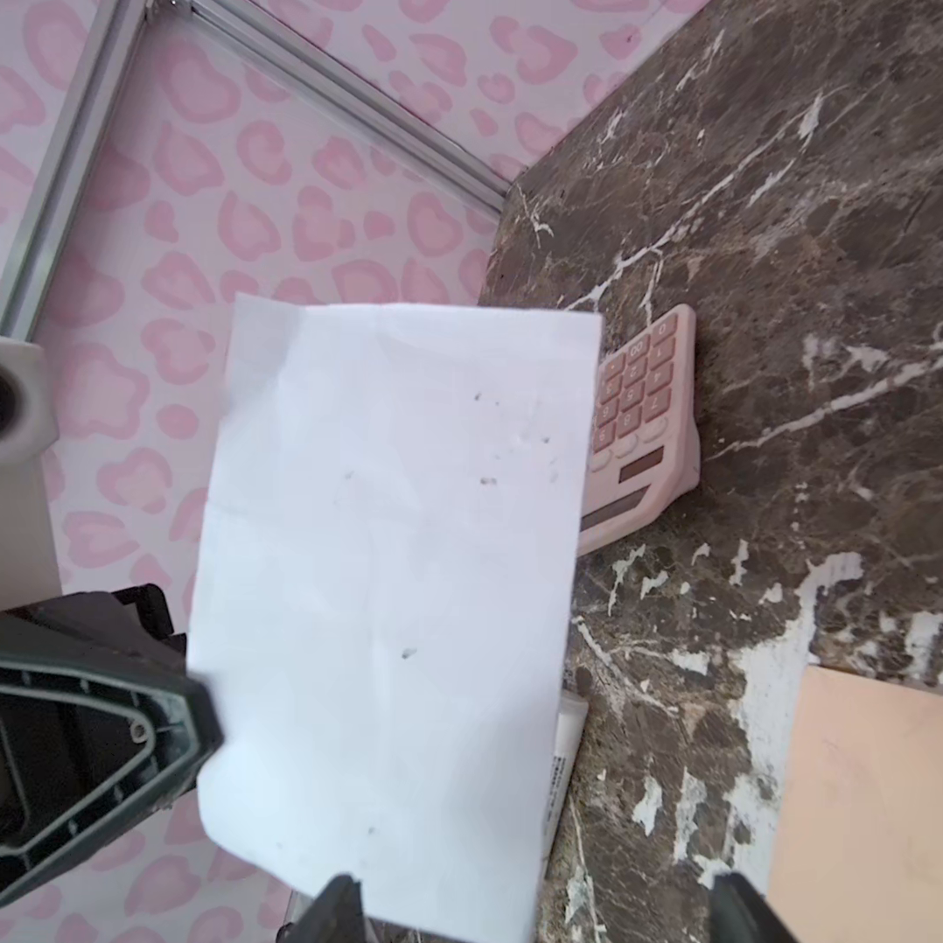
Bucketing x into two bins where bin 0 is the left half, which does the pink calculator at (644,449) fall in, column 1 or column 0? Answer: column 1
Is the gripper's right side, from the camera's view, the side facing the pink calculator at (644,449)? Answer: yes
